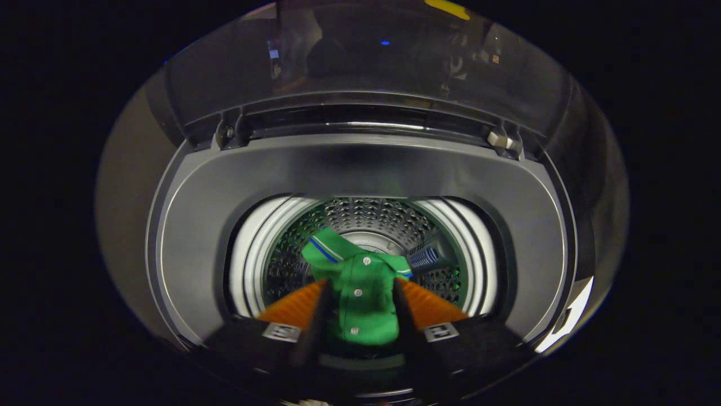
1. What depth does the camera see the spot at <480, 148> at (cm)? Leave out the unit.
10.8
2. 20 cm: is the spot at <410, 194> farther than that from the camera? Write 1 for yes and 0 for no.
0
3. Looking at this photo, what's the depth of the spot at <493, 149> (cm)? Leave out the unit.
11.0
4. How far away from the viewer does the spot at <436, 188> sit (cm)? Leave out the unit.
13.7
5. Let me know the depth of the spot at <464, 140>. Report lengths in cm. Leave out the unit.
11.3
